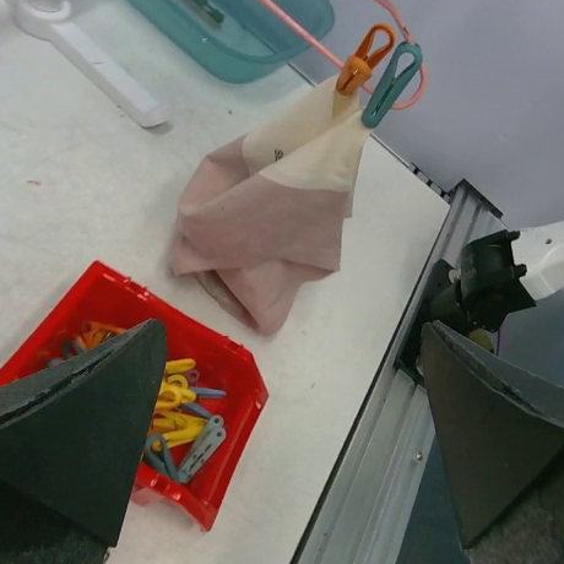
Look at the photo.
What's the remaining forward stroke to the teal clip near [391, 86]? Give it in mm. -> 199
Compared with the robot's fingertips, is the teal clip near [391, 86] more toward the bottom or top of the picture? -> top
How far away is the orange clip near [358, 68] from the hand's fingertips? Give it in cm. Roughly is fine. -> 21
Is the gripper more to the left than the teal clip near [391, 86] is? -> yes
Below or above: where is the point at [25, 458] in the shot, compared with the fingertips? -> below
